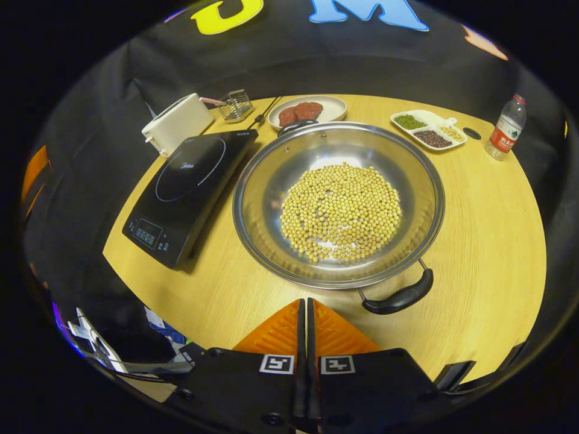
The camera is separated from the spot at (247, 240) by 22 centimetres.
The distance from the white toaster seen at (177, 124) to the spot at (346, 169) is 54 centimetres.
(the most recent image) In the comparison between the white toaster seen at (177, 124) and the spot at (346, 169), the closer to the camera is the spot at (346, 169).
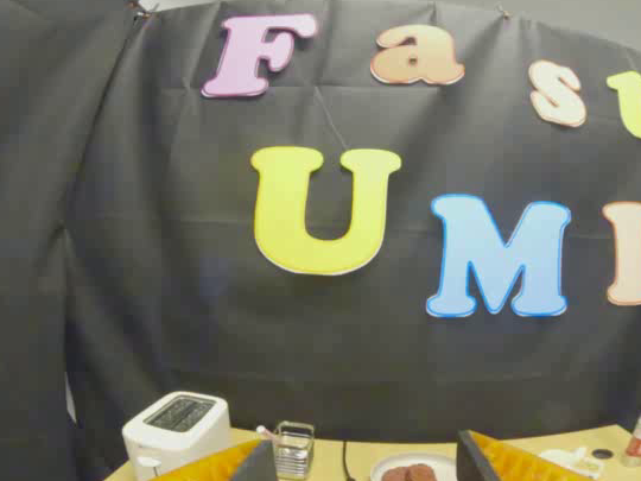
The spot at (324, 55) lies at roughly 97 centimetres from the camera.
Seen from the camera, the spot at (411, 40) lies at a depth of 97 centimetres.
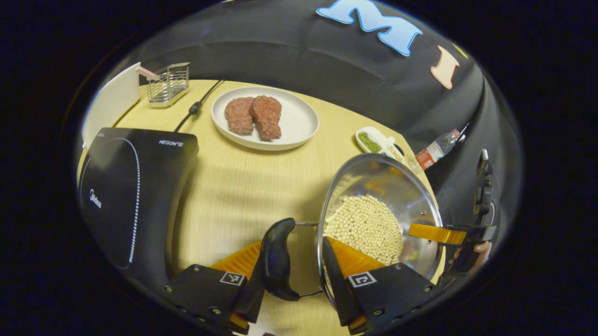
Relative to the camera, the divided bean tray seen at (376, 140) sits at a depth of 39 centimetres.
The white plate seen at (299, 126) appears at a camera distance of 32 centimetres.
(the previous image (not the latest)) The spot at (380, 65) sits 95 centimetres from the camera.
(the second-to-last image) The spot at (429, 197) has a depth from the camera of 90 centimetres.
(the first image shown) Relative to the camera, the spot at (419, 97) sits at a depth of 39 centimetres.
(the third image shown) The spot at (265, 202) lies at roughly 20 centimetres from the camera.
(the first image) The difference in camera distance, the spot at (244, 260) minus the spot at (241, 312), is 4 centimetres.
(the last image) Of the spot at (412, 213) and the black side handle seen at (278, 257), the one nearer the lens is the black side handle seen at (278, 257).
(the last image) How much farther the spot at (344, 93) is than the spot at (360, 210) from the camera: 23 centimetres.
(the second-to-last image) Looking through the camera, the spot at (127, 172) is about 97 centimetres away.
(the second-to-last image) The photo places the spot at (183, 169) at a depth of 97 centimetres.
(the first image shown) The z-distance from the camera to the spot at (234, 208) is 25 centimetres.
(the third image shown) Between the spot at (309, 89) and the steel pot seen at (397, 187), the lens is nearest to the steel pot seen at (397, 187).
